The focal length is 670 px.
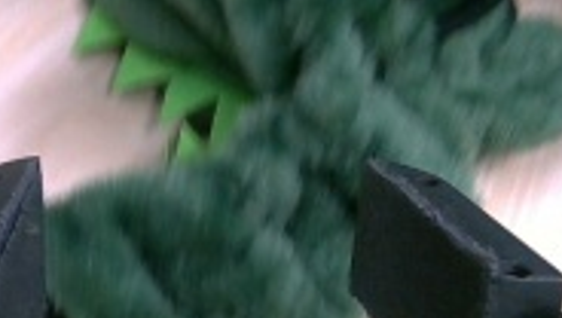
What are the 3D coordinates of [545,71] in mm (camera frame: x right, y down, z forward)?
(82, -28, 233)

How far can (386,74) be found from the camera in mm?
195

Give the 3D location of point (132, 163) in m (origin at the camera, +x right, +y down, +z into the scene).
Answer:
(-0.043, 0.001, 0.189)

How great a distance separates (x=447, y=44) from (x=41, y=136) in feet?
0.402

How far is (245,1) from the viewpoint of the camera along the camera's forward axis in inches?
6.94

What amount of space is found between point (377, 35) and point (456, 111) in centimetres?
3.2

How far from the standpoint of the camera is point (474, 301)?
0.255ft

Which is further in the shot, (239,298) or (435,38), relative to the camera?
(435,38)

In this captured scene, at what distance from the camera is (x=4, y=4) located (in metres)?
0.206

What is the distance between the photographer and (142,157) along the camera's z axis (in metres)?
0.191

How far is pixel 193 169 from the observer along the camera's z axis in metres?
0.138

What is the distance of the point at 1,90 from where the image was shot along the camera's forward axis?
0.614 feet

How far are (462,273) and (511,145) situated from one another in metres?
0.149

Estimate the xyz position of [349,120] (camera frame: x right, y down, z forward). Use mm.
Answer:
(14, -8, 153)

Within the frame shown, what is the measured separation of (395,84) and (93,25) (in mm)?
95

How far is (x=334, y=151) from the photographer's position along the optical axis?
0.152 m

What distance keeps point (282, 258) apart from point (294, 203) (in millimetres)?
13

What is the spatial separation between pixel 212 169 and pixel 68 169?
0.062 metres

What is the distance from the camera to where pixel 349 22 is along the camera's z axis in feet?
0.593
